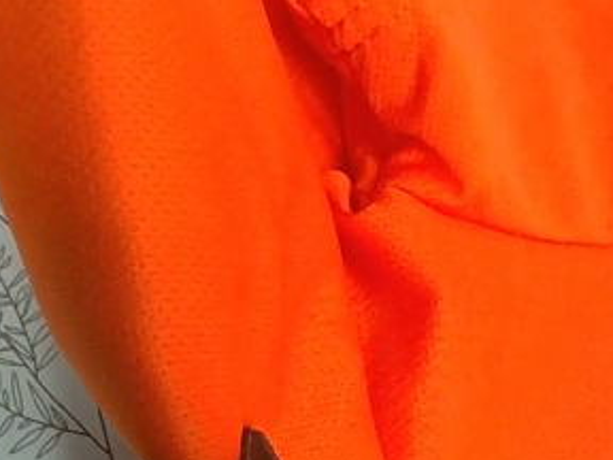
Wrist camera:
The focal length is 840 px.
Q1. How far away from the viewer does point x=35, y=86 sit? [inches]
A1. Point x=35, y=86 sits 4.5 inches from the camera.

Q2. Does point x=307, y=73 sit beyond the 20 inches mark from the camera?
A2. No.

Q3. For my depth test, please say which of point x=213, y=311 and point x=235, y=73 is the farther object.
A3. Comparing point x=213, y=311 with point x=235, y=73, the object at greater depth is point x=235, y=73.

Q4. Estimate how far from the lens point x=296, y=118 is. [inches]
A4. The picture puts point x=296, y=118 at a depth of 7.0 inches.

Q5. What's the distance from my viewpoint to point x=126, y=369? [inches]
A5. The camera depth at point x=126, y=369 is 4.4 inches.

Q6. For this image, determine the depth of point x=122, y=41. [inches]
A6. The range from the camera to point x=122, y=41 is 4.6 inches.

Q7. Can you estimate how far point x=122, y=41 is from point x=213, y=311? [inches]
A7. The 3D distance between point x=213, y=311 and point x=122, y=41 comes to 1.5 inches.

